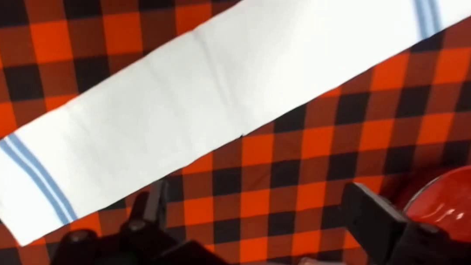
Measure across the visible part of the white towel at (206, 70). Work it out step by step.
Physical span ≈ 14.3 cm
Edge pixels: (186, 33), (240, 135)
Span in pixels = √((240 − 186)² + (135 − 33)²) = 115 px
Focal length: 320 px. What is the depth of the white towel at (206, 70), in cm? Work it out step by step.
Distance = focal length × physical span ÷ span in pixels = 320 × 14.3 ÷ 115 = 39.8 cm
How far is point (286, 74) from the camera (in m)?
0.39
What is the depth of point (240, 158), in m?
0.43
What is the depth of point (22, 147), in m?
0.41
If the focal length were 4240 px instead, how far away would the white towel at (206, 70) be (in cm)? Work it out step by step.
Distance = focal length × physical span ÷ span in pixels = 4240 × 14.3 ÷ 115 = 527.2 cm
